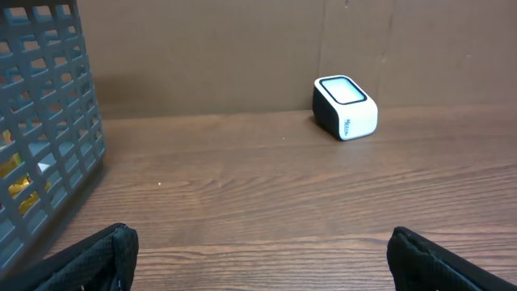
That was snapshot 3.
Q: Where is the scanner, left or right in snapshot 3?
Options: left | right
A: right
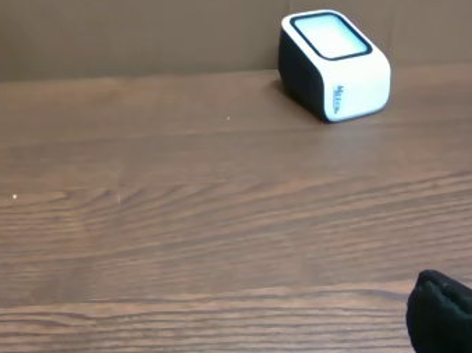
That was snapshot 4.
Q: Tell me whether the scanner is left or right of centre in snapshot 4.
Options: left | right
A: right
